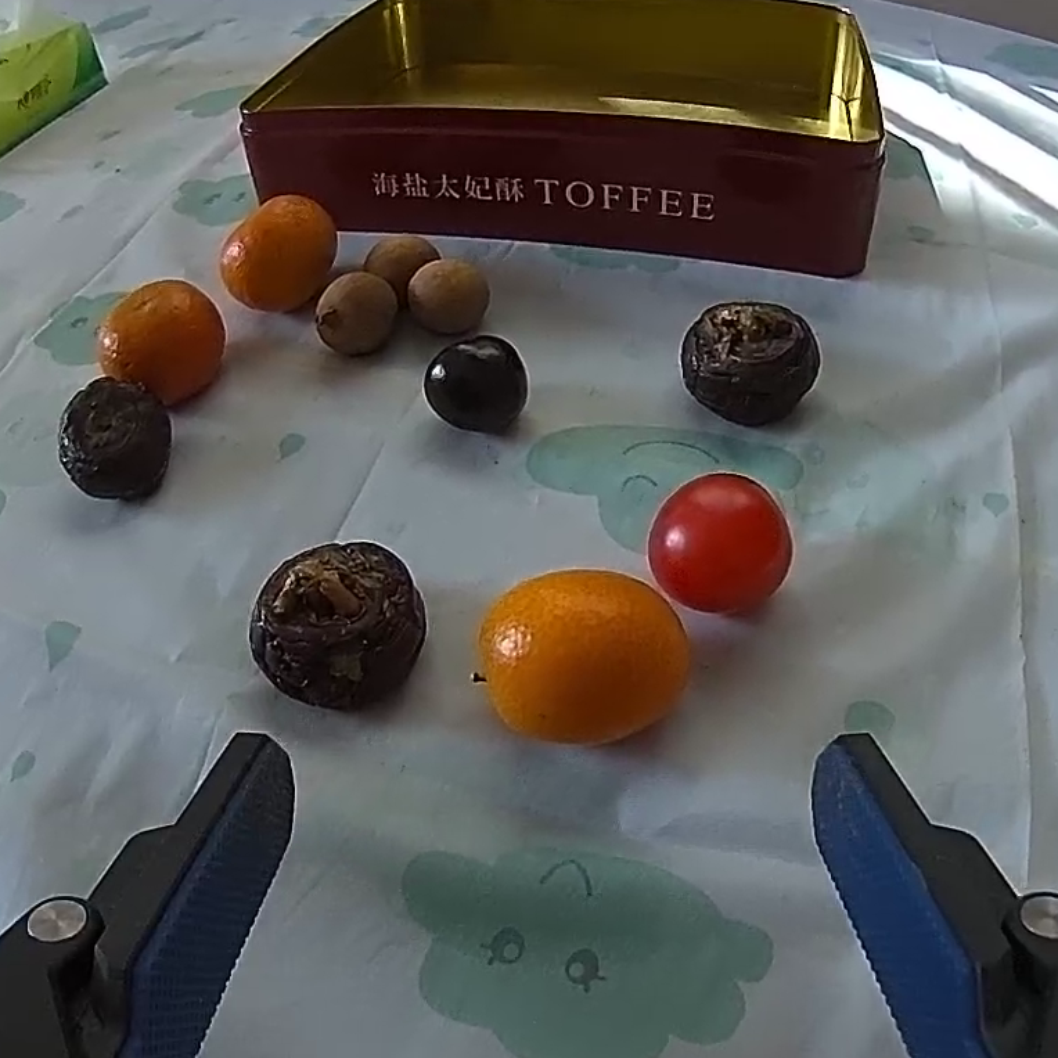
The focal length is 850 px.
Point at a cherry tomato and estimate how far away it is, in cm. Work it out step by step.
Location: (715, 533)
Endpoints: (648, 544), (791, 544)
Apparent size = 791 − 648 = 143 px
Actual size ≈ 3.1 cm
Depth = focal length × actual size ÷ apparent size = 850 × 3.1 ÷ 143 = 18.4 cm
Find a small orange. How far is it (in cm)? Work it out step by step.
Location: (585, 658)
Endpoints: (478, 656), (690, 656)
Apparent size = 690 − 478 = 212 px
Actual size ≈ 4.0 cm
Depth = focal length × actual size ÷ apparent size = 850 × 4.0 ÷ 212 = 16.0 cm
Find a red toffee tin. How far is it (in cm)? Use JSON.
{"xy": [662, 126], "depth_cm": 24.9}
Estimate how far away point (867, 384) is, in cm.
23.8
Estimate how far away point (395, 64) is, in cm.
39.9
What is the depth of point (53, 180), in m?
0.373
